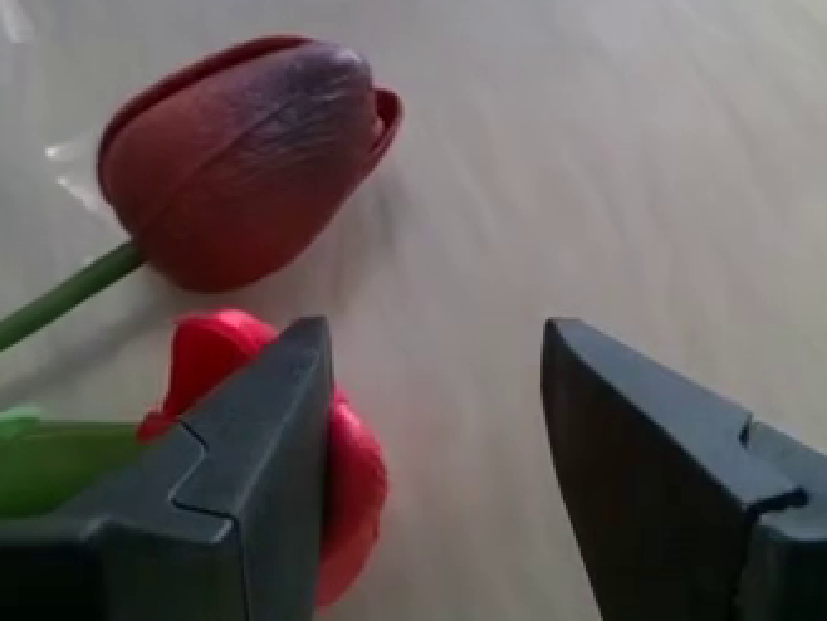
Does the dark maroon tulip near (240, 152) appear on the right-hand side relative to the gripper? no
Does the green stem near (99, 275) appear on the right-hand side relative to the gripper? no
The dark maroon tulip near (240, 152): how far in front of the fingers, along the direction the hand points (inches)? 0.4 inches
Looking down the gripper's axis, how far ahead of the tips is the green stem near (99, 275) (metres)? 0.016 metres
